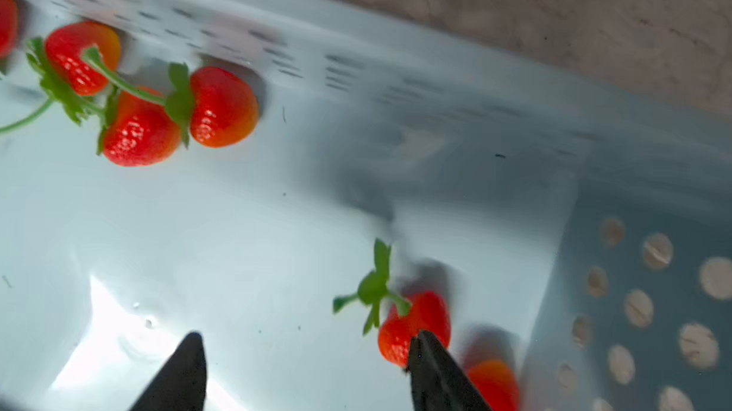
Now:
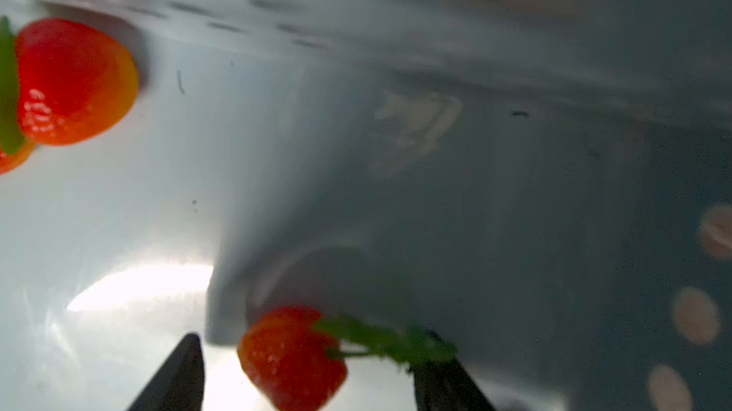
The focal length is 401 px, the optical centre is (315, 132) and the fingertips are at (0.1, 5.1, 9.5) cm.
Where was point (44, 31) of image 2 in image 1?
[211, 74]
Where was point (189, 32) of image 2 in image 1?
[291, 82]
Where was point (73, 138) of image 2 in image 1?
[222, 143]
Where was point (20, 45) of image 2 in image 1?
[197, 82]
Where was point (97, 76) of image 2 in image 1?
[240, 106]
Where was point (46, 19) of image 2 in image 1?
[207, 66]
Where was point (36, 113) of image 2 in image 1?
[208, 125]
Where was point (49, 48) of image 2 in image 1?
[214, 86]
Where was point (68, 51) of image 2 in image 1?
[224, 88]
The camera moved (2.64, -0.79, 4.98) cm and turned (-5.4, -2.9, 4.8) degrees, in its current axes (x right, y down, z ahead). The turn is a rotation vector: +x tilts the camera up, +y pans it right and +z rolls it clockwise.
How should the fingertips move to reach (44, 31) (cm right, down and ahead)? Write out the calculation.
In image 1: (211, 74)
Lens distortion: small
Without the rotation = (211, 74) rotated by (5.4, 2.9, -4.8) degrees = (225, 44)
Parallax in x = 225 - 44 = 181 px
Pixels from centre = 225 - 315 = -90 px
Depth = (focal length * move right - pixels from centre * move ahead) / parallax = (401 * 2.64 - (-90) * 4.98) / 181 = (1058.64 - (-448.2)) / 181 = 1506.84 / 181 = 8.3 cm
Right of the camera = (x - centre x) * depth / focal length = (44 - 315) * 8.3 / 401 = -5.6 cm
Down from the camera = (y - centre y) * depth / focal length = (31 - 132) * 8.3 / 401 = -2.1 cm
From the fingertips = (right, down, depth) - fingertips = (-5.6, -2.1, 8.3) - (0.1, 5.1, 9.5) = (-5.7, -7.2, -1.2) cm
Between the fingers? no
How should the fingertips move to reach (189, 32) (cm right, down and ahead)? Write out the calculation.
In image 1: (291, 82)
Lens distortion: small
Without the rotation = (291, 82) rotated by (5.4, 2.9, -4.8) degrees = (305, 45)
Parallax in x = 305 - 189 = 116 px
Pixels from centre = 305 - 315 = -10 px
Depth = (focal length * move right - pixels from centre * move ahead) / parallax = (401 * 2.64 - (-10) * 4.98) / 116 = (1058.64 - (-49.8)) / 116 = 1108.44 / 116 = 9.6 cm
Right of the camera ~ -3.0 cm
Down from the camera ~ -2.2 cm
From the fingertips = (right, down, depth) - fingertips = (-3.0, -2.2, 9.6) - (0.1, 5.1, 9.5) = (-3.1, -7.3, 0.1) cm
Between the fingers? no
